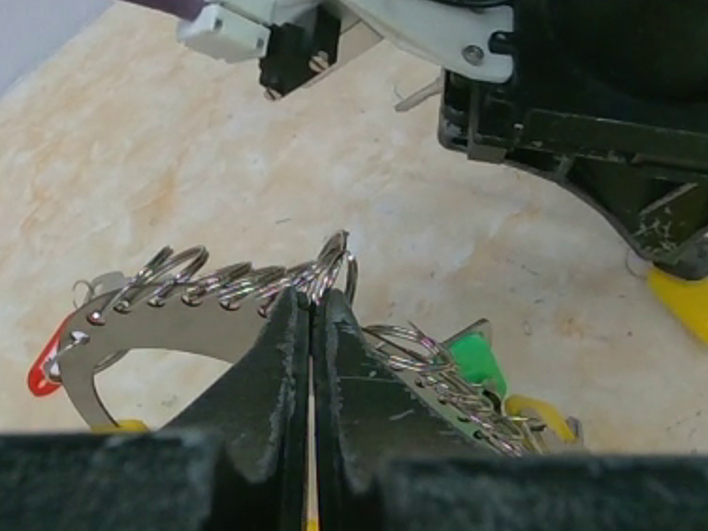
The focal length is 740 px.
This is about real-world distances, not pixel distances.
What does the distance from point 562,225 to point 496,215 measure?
0.03 meters

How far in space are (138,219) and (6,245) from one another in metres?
0.10

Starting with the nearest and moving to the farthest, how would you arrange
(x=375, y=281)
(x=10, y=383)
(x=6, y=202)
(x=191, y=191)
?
(x=375, y=281) → (x=10, y=383) → (x=191, y=191) → (x=6, y=202)

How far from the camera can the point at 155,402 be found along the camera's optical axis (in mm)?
323

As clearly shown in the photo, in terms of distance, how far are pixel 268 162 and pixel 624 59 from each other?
0.26 meters

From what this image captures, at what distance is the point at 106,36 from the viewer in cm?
57.9

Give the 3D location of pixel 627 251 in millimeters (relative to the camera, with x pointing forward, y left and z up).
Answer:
(296, -107, 6)

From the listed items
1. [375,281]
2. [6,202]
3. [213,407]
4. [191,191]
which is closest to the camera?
[213,407]

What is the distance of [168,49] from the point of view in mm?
530

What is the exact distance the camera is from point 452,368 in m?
0.17

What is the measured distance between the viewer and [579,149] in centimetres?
19.2

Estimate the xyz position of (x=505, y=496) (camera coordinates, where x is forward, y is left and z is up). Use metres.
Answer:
(0.035, -0.007, -0.010)

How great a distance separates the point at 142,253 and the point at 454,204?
6.65 inches

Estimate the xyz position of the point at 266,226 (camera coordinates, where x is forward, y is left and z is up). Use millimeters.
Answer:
(373, 45, 20)

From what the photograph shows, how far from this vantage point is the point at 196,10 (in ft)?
0.60

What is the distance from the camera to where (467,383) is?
174mm

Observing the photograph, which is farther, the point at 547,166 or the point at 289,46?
the point at 547,166

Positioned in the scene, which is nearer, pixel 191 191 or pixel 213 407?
pixel 213 407

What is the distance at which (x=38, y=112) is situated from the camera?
0.53 metres

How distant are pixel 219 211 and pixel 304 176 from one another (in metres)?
0.05

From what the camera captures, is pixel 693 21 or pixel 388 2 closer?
pixel 693 21

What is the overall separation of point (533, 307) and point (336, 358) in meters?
0.20

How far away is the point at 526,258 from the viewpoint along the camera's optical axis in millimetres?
310
